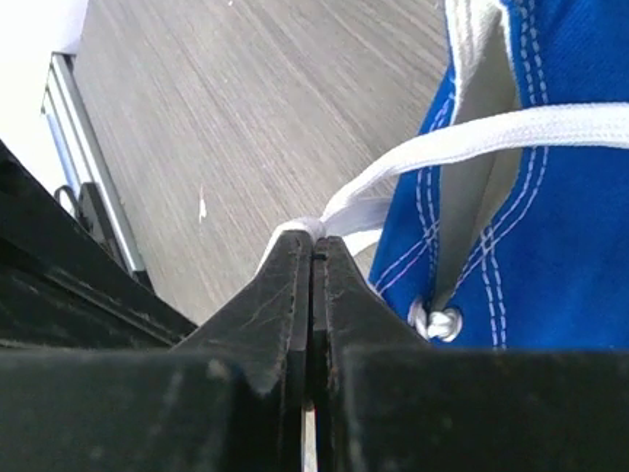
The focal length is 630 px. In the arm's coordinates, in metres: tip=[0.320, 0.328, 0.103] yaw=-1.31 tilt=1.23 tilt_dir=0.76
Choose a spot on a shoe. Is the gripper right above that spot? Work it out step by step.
Shoe: pixel (574, 166)
Where the gripper would land: (410, 240)
Gap right in the image ≈ 0.038 m
Gap up in the image ≈ 0.018 m
Image right, in the arm's axes = (cos(yaw), sin(yaw)) = (cos(-1.31), sin(-1.31)) = (0.258, -0.966)
Image up, in the arm's axes = (-sin(yaw), cos(yaw)) = (0.966, 0.258)
Move = gap right × image right + gap up × image up = 0.038 × (0.258, -0.966) + 0.018 × (0.966, 0.258) = (0.027, -0.032) m
New position = tip + move = (0.320, 0.328) + (0.027, -0.032) = (0.347, 0.296) m
Distance to move = √(0.027² + (-0.032)²) = 0.042 m
Lined up (within 0.02 m)? 0.042 ≥ 0.02, so no
